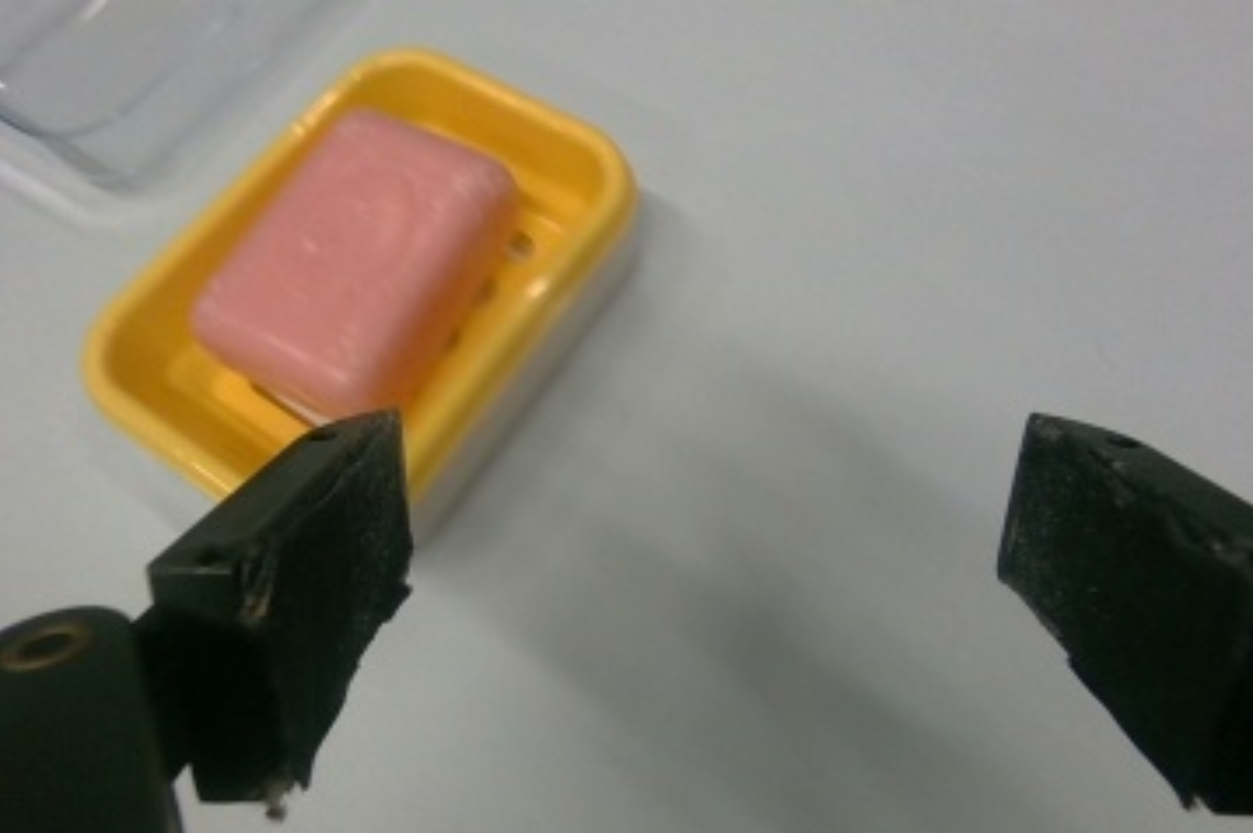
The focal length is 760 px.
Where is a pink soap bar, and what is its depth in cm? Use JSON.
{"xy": [344, 288], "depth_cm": 17.7}
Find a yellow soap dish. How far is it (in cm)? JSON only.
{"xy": [173, 397], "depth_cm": 19.2}
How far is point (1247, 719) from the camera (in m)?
0.063
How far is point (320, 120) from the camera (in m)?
0.205
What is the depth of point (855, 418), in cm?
20.7
